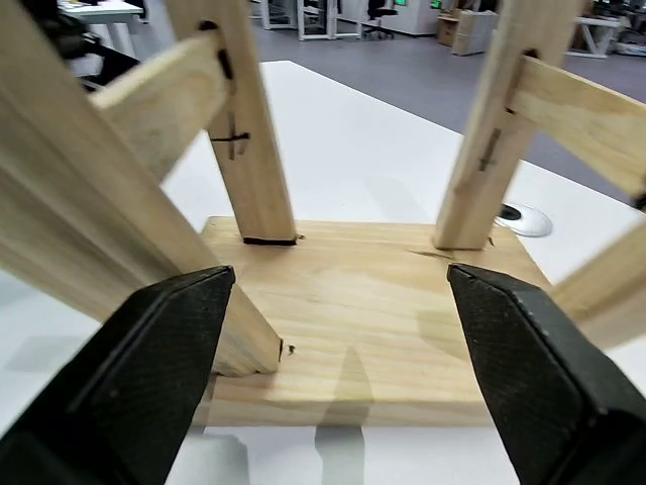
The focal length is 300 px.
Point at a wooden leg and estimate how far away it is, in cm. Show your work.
Location: (499, 136)
Endpoints: (473, 111), (533, 131)
Span in pixels = √((533 - 473)² + (131 - 111)²) = 63 px
Real span ≈ 3.5 cm
Depth = focal length · real span / span in pixels = 300 · 3.5 / 63 = 16.7 cm
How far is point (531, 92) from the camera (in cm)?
14.9
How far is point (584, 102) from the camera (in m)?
0.122
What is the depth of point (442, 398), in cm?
14.2
